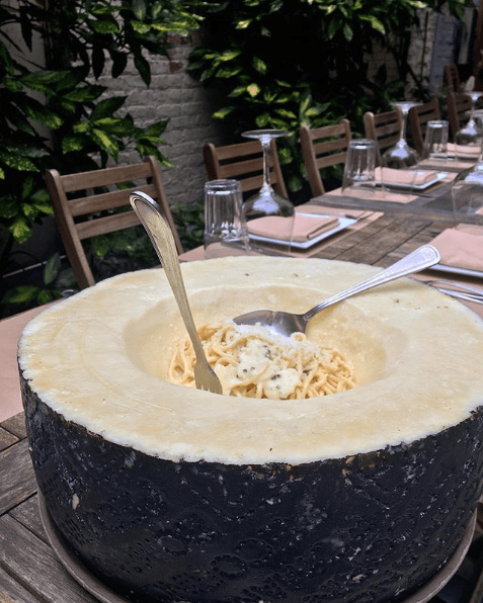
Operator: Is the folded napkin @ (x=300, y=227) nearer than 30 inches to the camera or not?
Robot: no
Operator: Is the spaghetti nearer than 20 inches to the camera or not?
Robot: no
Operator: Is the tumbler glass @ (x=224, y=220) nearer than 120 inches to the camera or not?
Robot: yes
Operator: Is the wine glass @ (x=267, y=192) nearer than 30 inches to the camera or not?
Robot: no
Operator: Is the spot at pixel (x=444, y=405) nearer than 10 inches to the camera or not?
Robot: no
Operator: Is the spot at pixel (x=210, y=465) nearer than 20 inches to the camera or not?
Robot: no
